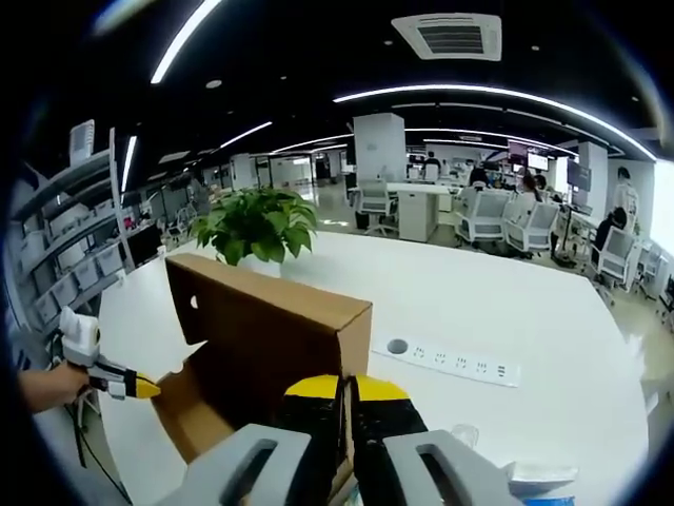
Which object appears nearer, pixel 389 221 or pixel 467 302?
pixel 467 302

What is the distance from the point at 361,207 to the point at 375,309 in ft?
9.437

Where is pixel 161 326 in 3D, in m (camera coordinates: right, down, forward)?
(-0.559, 0.167, 0.480)

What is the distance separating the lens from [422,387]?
0.316m

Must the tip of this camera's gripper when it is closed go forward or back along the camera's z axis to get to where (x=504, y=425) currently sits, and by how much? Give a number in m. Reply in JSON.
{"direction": "forward", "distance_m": 0.084}

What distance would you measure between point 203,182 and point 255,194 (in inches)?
241.48

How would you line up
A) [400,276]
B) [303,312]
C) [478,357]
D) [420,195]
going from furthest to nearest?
[420,195]
[400,276]
[478,357]
[303,312]

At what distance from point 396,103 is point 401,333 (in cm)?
519.8

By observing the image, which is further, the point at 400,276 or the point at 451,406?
the point at 400,276

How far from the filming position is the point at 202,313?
27.0 centimetres

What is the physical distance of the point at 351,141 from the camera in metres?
4.984

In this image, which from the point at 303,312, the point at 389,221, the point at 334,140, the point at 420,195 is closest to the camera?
the point at 303,312

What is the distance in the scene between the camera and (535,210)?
161.5 centimetres

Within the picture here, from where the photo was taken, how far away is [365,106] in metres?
4.036

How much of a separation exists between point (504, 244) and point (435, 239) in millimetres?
1189

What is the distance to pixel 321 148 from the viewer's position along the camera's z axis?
517.5 cm

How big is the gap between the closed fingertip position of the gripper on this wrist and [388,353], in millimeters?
292

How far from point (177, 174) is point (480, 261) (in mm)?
6858

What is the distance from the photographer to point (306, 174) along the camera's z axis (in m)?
5.408

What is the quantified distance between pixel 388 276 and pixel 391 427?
0.618m

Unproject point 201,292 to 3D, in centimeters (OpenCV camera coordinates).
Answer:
(-19.3, 2.9, 24.8)

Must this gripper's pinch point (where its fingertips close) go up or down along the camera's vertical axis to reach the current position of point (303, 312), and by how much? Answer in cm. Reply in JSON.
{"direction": "up", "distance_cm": 3.4}

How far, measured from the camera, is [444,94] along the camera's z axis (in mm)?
3075

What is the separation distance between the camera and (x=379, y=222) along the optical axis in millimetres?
3418

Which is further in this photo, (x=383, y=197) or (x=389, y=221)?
(x=389, y=221)

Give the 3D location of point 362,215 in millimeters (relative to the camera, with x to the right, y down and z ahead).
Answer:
(241, -895, 3545)

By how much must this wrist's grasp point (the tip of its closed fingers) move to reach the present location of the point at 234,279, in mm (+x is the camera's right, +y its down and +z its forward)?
(-98, -48, 28)
